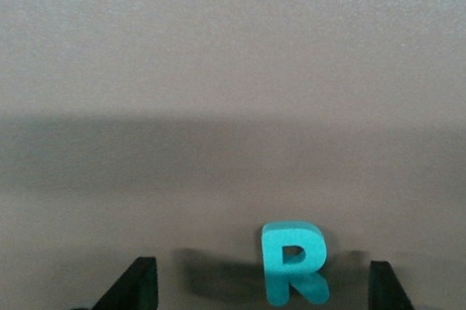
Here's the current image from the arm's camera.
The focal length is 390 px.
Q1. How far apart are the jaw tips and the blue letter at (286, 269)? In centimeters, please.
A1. It measures 1.9 cm.

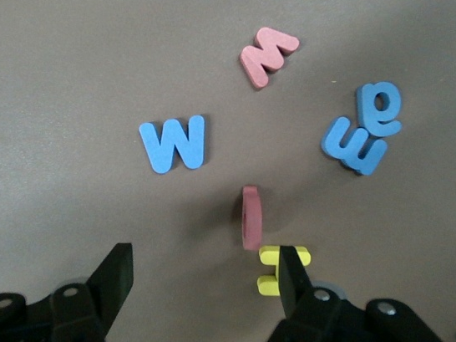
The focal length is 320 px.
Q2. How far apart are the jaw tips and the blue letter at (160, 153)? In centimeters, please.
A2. It measures 6.9 cm.

